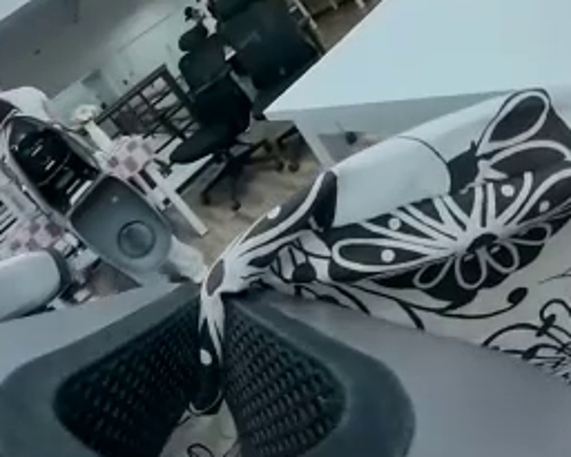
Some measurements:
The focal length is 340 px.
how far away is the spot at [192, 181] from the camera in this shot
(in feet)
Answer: 9.8 feet
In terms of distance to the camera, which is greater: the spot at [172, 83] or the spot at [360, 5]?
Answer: The spot at [360, 5]
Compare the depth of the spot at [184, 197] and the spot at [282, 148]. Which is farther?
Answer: The spot at [184, 197]
